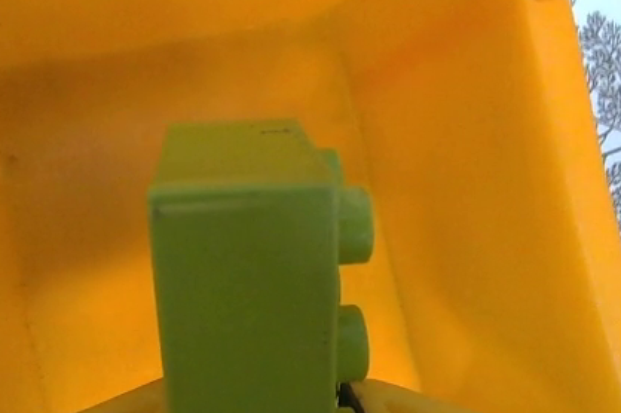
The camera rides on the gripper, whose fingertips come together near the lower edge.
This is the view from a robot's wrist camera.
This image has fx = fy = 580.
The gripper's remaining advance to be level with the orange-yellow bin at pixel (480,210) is 3 centimetres.
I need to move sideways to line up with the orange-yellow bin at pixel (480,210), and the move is 4 centimetres right.
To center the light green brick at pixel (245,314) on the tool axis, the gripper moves 0 centimetres left and 3 centimetres up.
